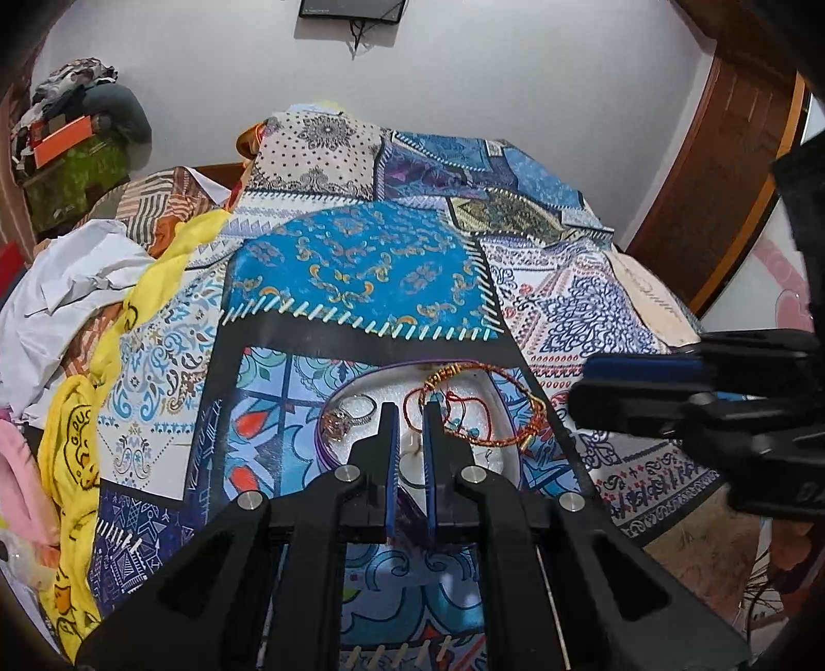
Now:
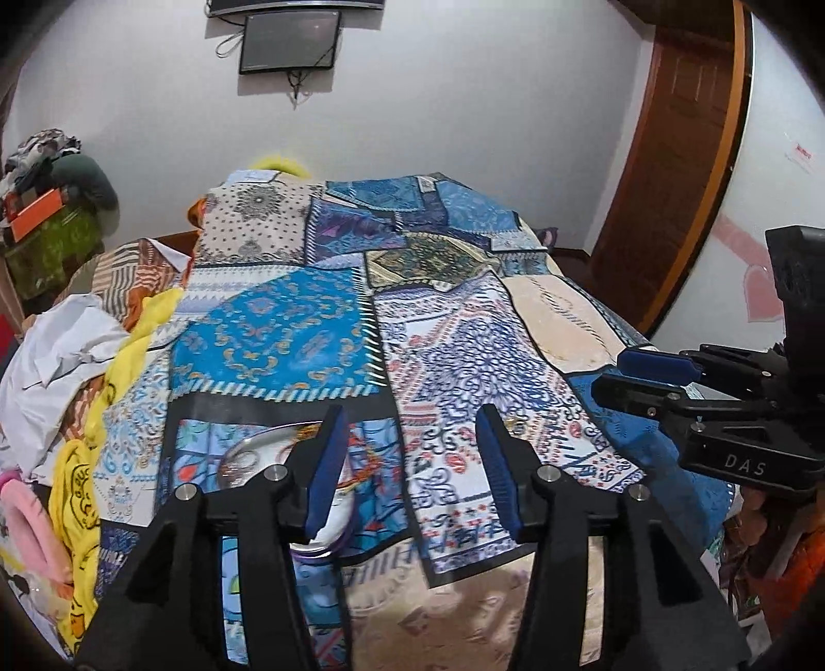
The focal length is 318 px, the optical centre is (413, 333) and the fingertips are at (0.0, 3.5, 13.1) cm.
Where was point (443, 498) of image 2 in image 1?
[607, 458]
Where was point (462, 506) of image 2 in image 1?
[625, 466]
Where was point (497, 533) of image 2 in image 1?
[660, 495]
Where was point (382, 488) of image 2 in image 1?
[526, 448]
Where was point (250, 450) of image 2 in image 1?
[361, 394]
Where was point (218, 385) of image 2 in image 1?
[302, 306]
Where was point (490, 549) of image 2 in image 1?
[659, 512]
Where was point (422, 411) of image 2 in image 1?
[560, 362]
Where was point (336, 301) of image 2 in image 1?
[434, 236]
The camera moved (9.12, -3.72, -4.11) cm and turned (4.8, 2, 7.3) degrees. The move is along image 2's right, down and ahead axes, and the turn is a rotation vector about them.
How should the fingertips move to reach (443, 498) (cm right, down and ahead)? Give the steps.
Same point in image 1: (607, 458)
Lens distortion: too large to triangulate
Depth by eye ≈ 17.9 cm
Right of the camera ≈ 1.9 cm
Down from the camera ≈ 10.4 cm
Offset = (right, down, depth) - fingertips = (1.9, 10.4, 17.9) - (0.0, 3.5, 13.1) = (1.9, 6.9, 4.8) cm
Between the fingers? no
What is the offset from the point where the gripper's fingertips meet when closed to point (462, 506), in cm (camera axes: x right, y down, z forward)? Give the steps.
Same point in image 1: (625, 466)
Lens distortion: too large to triangulate
Depth by eye ≈ 17.4 cm
Right of the camera ≈ 3.0 cm
Down from the camera ≈ 10.7 cm
Offset = (right, down, depth) - fingertips = (3.0, 10.7, 17.4) - (0.0, 3.5, 13.1) = (3.0, 7.2, 4.3) cm
Between the fingers? no
